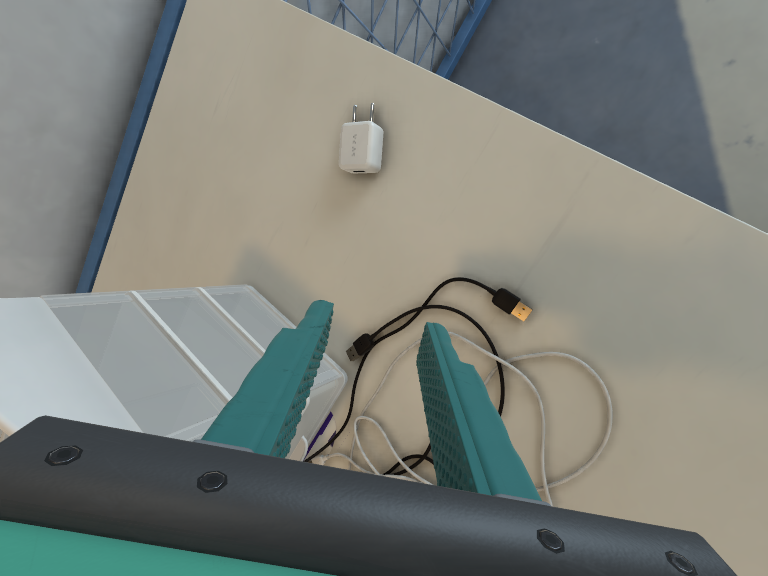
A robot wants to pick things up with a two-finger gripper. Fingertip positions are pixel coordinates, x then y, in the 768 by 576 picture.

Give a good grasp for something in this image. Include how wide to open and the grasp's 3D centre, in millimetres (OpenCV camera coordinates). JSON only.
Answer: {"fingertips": [[333, 142], [400, 158]], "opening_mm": 77, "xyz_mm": [-18, -132, 375]}

